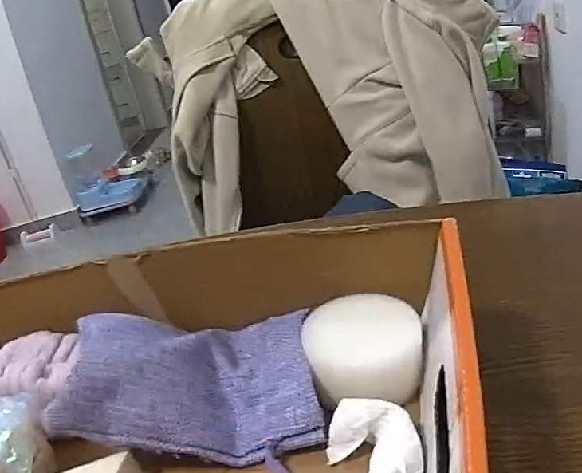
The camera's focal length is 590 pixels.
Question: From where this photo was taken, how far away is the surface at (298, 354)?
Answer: 28 centimeters

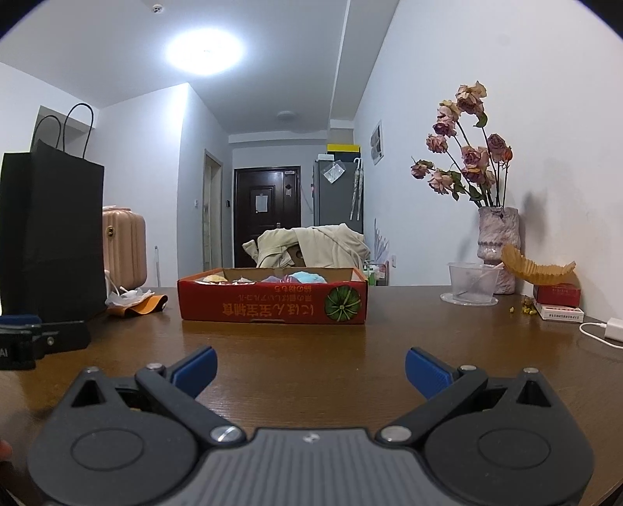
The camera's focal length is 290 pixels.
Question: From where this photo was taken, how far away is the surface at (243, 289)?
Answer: 47 centimeters

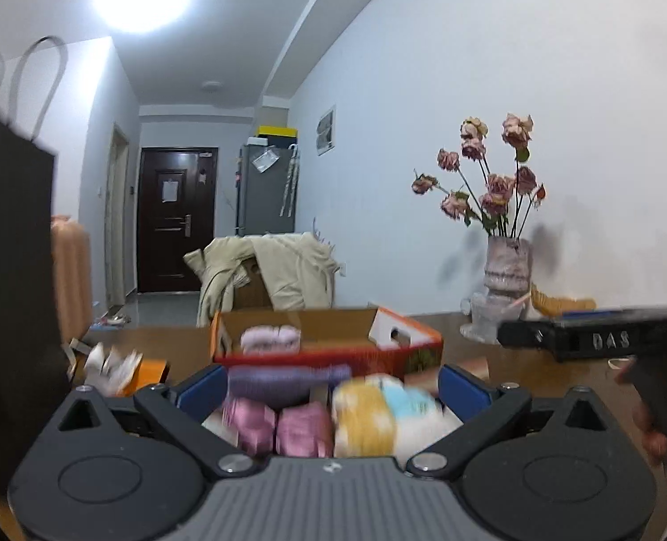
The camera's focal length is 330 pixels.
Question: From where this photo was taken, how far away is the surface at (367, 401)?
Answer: 30 centimeters

